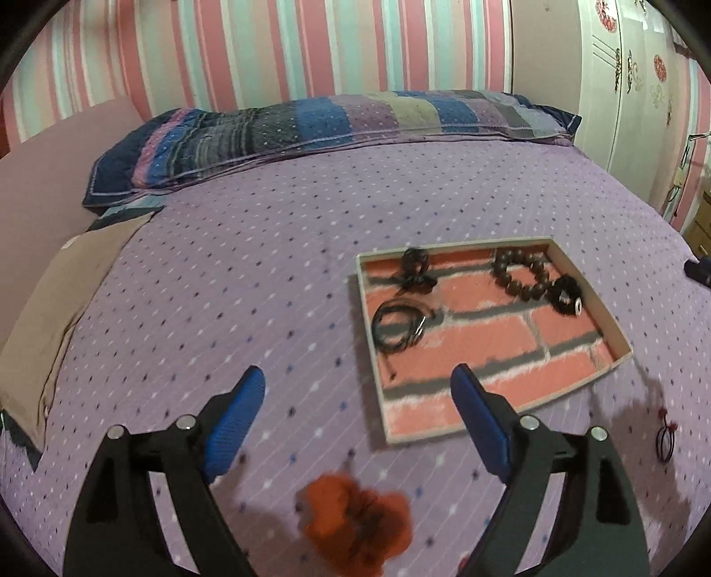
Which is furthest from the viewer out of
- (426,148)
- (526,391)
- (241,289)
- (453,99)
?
(453,99)

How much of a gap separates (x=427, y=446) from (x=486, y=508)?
0.288 feet

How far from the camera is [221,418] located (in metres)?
0.076

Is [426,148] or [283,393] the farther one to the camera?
[426,148]

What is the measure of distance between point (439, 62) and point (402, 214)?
4.474ft

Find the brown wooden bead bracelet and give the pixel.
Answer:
(517,277)

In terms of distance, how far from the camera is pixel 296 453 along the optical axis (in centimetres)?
22.2

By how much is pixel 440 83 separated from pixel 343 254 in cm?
146.8

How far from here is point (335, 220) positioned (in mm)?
494

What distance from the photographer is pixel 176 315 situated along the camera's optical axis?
36.0 centimetres

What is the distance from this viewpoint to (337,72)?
1106 mm

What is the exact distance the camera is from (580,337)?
10.70 inches

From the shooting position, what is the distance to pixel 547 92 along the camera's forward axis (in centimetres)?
91.0

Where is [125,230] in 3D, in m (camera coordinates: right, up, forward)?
(-0.674, 0.180, 0.576)

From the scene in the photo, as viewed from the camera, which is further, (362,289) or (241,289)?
(241,289)

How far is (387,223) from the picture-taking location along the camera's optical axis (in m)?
0.469

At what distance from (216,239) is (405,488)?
52.5cm

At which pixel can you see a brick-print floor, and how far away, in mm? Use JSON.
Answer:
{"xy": [585, 355], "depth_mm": 253}

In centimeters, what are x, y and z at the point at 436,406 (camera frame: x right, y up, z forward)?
(8.0, -11.4, 24.7)
